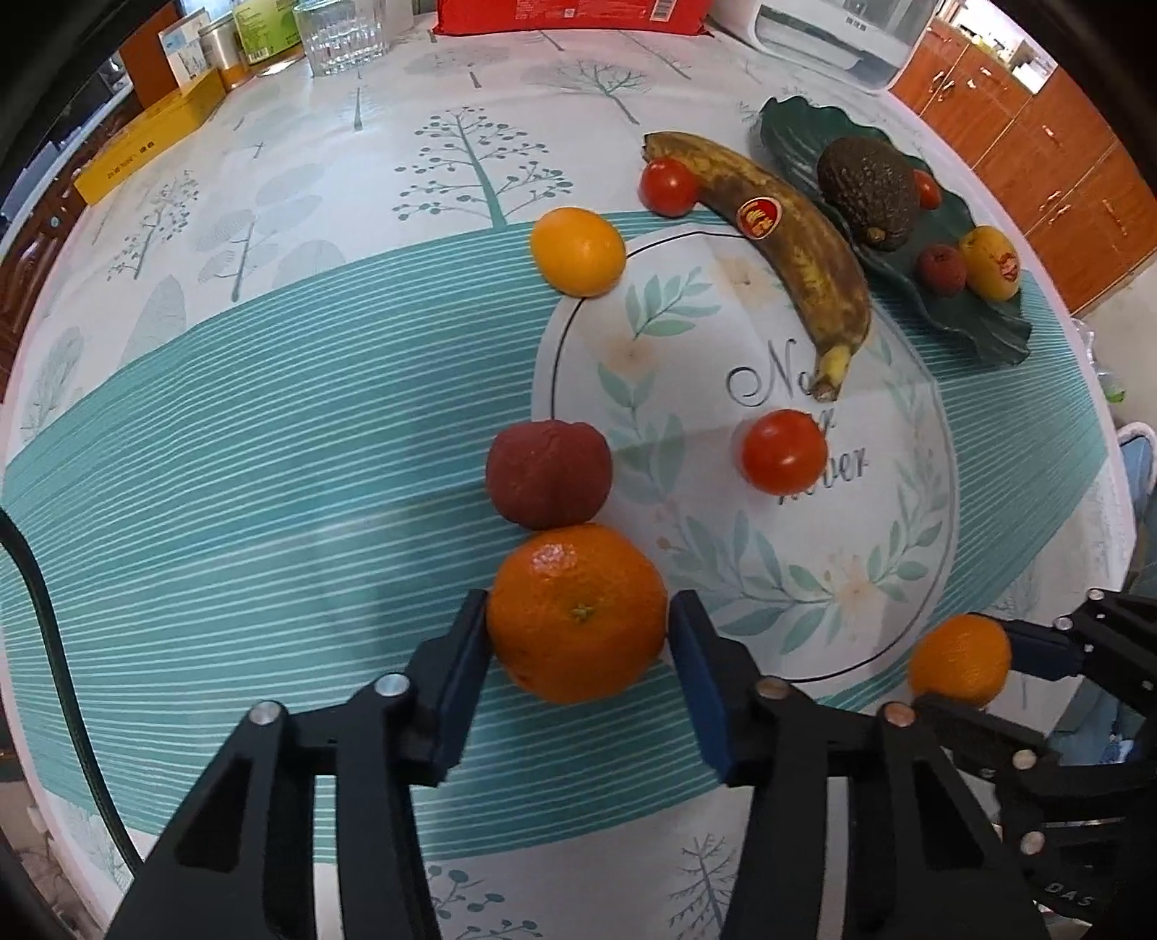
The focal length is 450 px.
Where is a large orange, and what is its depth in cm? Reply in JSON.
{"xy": [576, 614], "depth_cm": 9.5}
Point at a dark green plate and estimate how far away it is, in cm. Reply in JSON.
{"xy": [797, 138], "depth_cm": 19.2}
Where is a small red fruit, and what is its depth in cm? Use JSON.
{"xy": [669, 187], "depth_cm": 15.7}
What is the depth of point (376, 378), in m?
0.142
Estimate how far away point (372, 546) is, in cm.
12.8
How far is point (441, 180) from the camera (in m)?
0.170
